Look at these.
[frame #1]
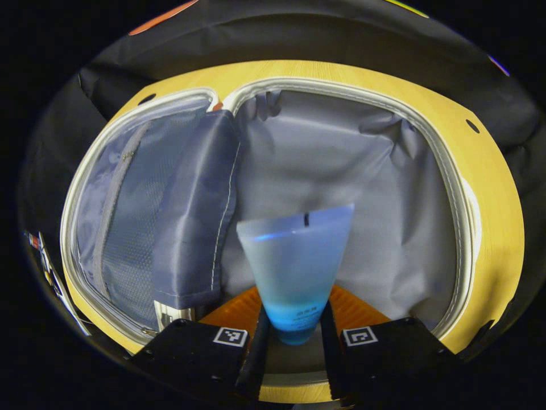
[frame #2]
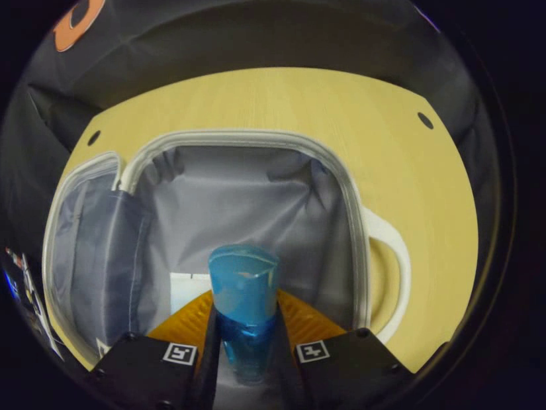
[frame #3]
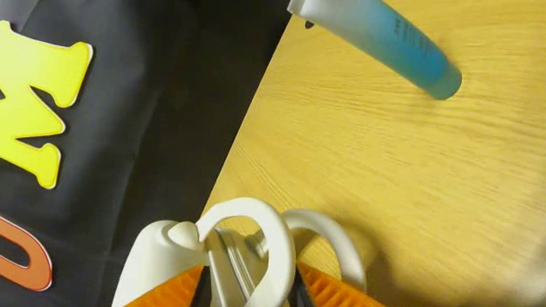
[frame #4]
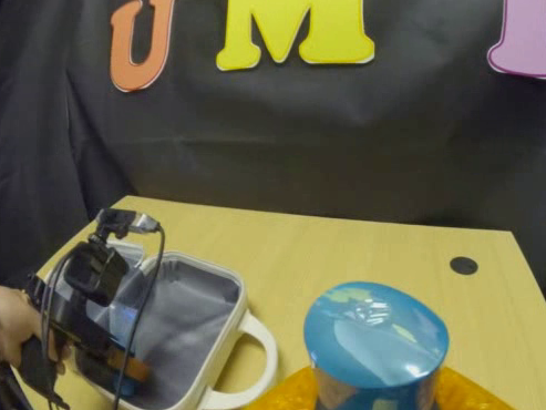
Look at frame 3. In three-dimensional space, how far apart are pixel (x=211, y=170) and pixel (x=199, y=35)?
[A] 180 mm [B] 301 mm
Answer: B
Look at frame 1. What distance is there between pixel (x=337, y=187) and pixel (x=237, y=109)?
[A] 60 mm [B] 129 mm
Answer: B
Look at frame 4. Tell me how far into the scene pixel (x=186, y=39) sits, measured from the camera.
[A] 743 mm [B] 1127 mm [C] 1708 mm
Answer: A
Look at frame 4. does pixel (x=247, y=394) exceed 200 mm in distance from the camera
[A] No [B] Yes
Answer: B
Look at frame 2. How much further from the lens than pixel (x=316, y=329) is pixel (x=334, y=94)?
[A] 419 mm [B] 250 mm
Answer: B
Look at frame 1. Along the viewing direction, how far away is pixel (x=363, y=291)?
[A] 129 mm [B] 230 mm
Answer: A
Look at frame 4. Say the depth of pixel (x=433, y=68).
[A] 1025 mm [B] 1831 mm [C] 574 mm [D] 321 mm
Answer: C
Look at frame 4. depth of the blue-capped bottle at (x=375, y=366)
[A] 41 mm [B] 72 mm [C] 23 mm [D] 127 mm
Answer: B
